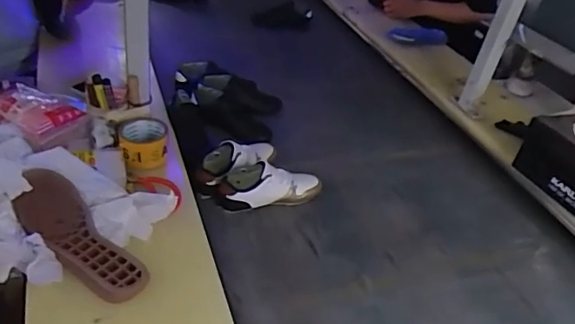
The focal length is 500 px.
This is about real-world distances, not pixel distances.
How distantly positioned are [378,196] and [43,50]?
88.6 centimetres

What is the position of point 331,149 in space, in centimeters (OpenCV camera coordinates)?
(10.7, -3.0, 120.0)

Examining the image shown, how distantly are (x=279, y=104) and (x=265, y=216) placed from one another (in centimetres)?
36.9

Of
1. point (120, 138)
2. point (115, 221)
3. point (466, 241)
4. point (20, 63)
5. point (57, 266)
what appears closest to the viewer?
point (57, 266)

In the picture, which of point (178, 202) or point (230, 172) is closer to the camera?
point (178, 202)

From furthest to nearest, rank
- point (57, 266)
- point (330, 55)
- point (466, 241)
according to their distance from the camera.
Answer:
point (330, 55)
point (466, 241)
point (57, 266)

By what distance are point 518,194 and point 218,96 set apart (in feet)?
2.366

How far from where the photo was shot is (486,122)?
133.9cm

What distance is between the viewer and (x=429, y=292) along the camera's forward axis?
0.891m

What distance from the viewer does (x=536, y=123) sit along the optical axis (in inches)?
43.46

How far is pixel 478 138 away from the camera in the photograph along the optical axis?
1.297 metres

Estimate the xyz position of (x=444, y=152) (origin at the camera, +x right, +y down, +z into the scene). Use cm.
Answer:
(40.5, -2.3, 127.9)

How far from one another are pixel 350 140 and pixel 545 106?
713 mm

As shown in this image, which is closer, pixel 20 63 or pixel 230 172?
pixel 230 172

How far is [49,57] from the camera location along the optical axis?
47.63 inches

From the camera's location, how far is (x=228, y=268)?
85.3cm

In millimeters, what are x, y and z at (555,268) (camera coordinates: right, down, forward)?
(533, 212, 987)

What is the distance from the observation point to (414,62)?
154.1 cm

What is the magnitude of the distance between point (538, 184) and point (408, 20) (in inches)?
35.08

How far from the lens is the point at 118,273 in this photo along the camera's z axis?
70.9cm

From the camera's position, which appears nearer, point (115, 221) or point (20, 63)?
point (115, 221)

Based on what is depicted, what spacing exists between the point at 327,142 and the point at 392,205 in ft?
0.801

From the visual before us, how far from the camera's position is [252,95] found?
122.7 cm
